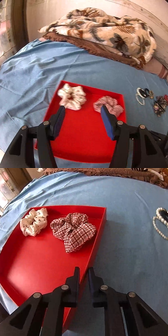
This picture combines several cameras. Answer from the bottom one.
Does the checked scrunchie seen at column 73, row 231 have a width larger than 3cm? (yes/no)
Yes
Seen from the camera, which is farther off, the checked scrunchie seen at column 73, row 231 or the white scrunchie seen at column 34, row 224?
white scrunchie
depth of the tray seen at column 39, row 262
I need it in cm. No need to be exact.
17
